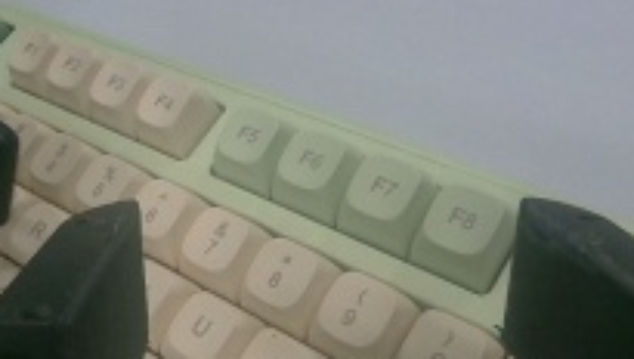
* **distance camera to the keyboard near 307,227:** 155 mm
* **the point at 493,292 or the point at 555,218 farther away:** the point at 493,292
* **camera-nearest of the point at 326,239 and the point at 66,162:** the point at 326,239
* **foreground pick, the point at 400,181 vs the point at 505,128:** the point at 400,181
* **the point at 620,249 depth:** 87 mm
